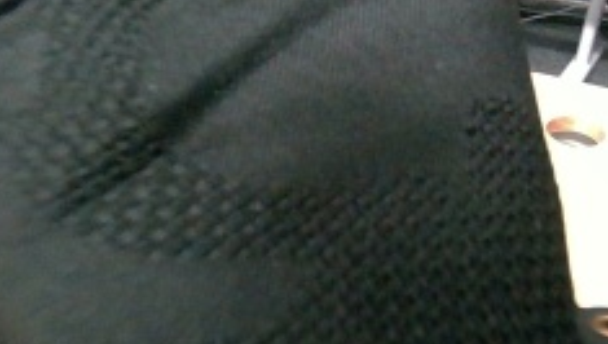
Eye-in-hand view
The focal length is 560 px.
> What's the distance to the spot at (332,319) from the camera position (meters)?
0.066 m.
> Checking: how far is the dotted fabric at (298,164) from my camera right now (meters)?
0.075 m.
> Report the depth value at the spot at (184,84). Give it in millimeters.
78 mm.
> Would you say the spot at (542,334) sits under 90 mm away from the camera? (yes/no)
Yes.
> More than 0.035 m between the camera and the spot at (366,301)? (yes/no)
Yes.
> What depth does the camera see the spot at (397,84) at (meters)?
0.081 m.
